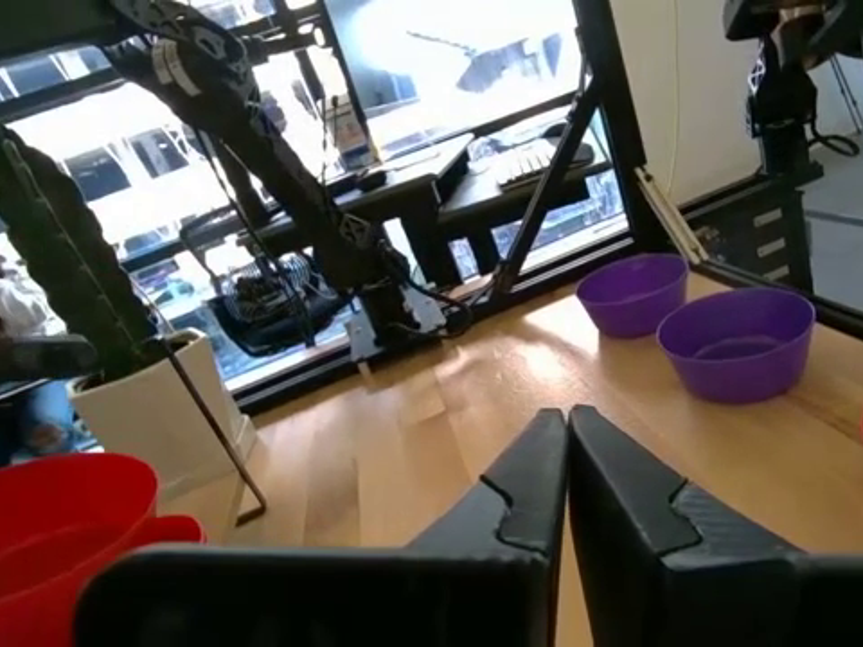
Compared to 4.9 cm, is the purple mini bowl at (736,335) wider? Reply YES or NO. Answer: YES
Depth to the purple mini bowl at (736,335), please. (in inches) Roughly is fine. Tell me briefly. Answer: The purple mini bowl at (736,335) is at a depth of 20 in.
